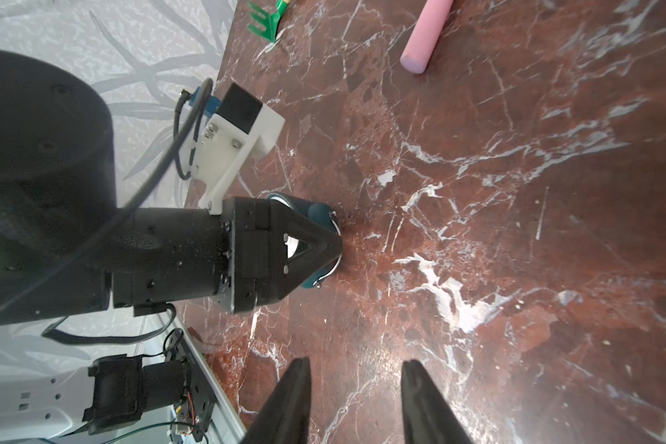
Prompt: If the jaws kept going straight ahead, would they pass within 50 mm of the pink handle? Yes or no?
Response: no

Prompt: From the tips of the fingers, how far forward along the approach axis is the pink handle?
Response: 228 mm

